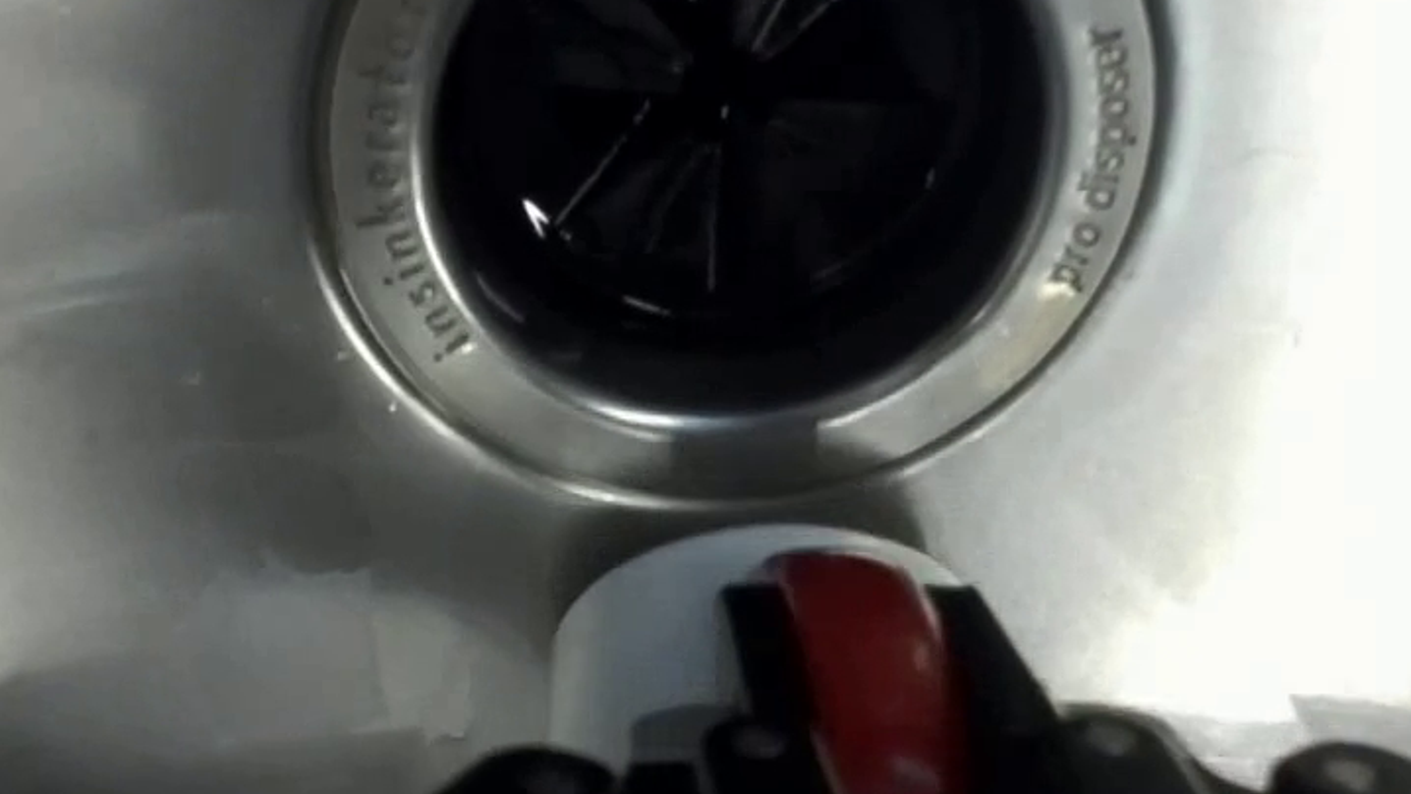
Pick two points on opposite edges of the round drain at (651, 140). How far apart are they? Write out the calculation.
Real size ≈ 11.3 cm
Edge pixels: (319, 140), (1152, 140)
Size in pixels = 1152 − 319 = 833 px
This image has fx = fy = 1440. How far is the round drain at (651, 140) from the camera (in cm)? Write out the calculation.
Distance from the camera = focal length × real size ÷ size in pixels = 1440 × 11.3 ÷ 833 = 19.5 cm
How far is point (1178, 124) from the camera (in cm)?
19.6
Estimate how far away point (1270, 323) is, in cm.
21.6
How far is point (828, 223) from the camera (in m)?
0.225
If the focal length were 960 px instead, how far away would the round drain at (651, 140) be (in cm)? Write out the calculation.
Distance from the camera = focal length × real size ÷ size in pixels = 960 × 11.3 ÷ 833 = 13.0 cm
